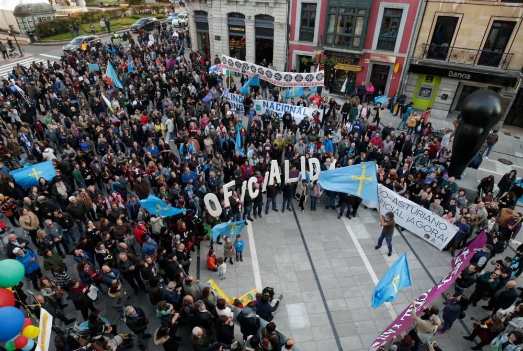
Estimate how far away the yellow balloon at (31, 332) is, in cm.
666.0
